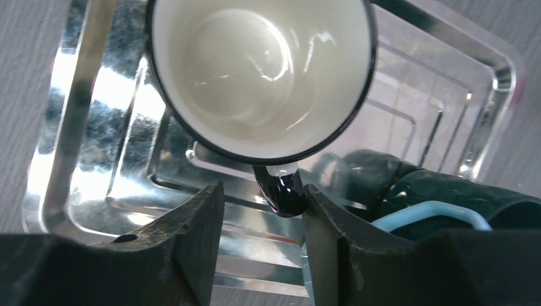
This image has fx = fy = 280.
fingertips to the pale round ceramic mug at [261, 63] = 0.077 m.
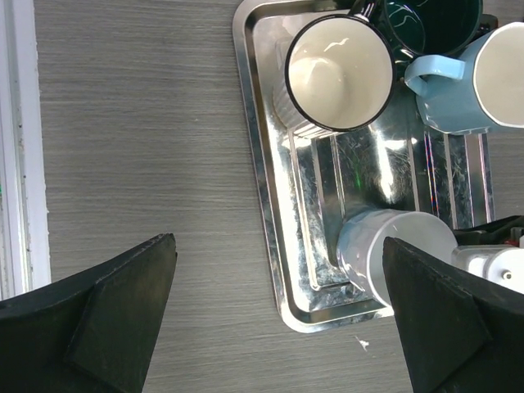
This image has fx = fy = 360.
fingertips to the light blue cup at [492, 90] = 0.272 m.
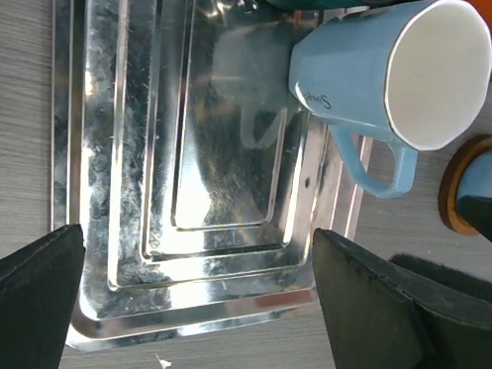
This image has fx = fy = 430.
fingertips to the brown coaster at [482, 143] = 0.402 m.
